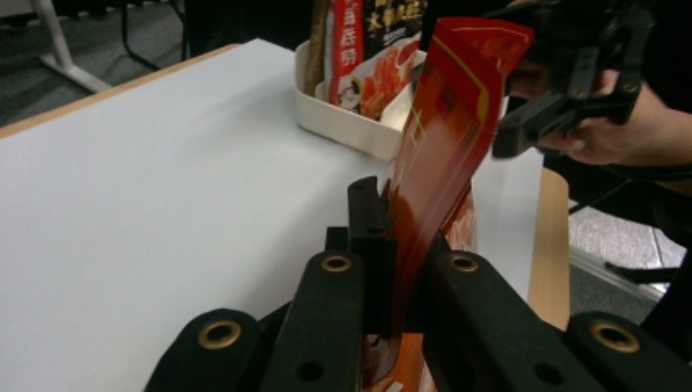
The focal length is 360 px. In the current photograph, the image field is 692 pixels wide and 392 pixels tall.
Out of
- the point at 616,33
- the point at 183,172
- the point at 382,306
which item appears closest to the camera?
the point at 382,306

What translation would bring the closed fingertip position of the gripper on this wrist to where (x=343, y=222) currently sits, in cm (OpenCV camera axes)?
(-1.2, 1.8, 22.5)

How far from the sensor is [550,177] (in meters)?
0.499

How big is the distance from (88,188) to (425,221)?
0.342m

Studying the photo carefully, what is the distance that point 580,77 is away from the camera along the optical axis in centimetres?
19.4

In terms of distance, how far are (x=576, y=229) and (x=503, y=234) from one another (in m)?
1.339

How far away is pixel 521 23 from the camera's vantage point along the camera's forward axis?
242 millimetres

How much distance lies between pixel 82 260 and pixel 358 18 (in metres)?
0.324

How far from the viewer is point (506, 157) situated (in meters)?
0.190

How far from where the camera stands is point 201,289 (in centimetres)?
26.3

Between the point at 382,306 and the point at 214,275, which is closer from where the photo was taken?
the point at 382,306

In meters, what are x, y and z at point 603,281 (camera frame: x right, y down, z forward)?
(0.926, 0.307, 1.267)

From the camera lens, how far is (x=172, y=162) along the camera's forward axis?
0.355m

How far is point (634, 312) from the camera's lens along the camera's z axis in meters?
1.190

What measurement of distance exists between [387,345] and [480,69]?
0.216 feet

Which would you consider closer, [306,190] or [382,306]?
[382,306]

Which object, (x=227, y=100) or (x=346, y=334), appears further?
(x=227, y=100)

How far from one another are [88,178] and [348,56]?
27.7cm

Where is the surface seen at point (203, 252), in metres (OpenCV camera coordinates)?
(-0.116, 0.045, 0.287)

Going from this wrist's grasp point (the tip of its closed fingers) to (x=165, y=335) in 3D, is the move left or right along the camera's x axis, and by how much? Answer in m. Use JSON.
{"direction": "left", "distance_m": 0.130}

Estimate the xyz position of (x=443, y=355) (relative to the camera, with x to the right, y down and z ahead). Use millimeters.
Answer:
(20, 33, 73)

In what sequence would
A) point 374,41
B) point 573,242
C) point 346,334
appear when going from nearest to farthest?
point 346,334 → point 374,41 → point 573,242

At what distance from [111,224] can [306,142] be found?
21.5cm

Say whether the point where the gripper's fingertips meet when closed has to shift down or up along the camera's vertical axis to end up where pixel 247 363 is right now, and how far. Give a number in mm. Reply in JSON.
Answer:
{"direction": "down", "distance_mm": 18}

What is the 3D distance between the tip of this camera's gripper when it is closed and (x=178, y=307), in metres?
0.200

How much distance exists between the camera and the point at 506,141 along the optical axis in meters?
0.185

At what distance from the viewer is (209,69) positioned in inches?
19.90
